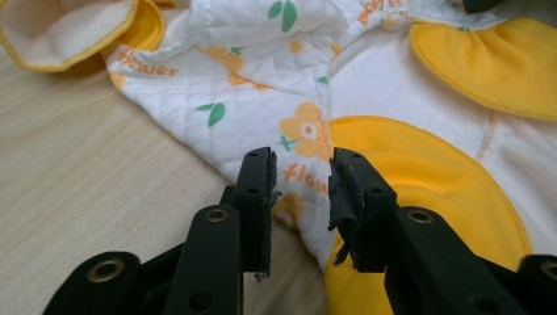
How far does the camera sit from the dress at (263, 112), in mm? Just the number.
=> 131
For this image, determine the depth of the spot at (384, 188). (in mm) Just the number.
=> 76
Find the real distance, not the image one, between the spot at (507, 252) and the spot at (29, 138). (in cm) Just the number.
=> 19.4
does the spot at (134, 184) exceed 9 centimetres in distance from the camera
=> yes
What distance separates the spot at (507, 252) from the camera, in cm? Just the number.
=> 9.2
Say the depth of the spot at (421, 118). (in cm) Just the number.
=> 14.6
